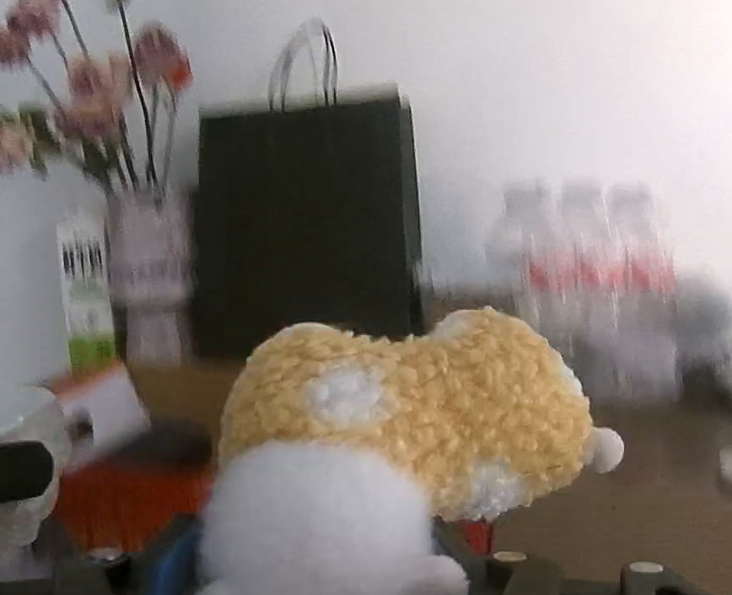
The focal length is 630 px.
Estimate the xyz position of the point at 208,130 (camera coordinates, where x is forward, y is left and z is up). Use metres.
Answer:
(0.721, 0.184, 0.204)

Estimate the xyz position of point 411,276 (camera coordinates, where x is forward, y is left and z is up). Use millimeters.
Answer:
(683, -49, 23)

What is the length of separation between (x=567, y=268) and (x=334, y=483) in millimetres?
639

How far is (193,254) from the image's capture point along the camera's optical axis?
763mm

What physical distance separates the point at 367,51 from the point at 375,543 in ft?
2.467

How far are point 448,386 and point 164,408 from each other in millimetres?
457

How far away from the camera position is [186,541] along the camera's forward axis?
10.8 centimetres

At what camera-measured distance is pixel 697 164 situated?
696mm

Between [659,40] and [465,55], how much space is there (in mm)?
252

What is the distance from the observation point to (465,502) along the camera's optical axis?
139 mm

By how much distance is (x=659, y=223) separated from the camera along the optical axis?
0.694m

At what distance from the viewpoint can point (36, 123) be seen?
0.729 metres

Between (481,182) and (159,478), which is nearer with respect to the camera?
(159,478)

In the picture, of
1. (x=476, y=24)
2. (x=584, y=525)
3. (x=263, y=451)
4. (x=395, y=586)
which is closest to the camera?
(x=395, y=586)

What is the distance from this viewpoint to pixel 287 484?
0.115 meters

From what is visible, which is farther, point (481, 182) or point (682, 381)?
point (481, 182)

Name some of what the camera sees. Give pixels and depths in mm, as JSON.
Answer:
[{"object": "soft plush toy", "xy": [358, 512], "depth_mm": 109}]

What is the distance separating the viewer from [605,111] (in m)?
0.714
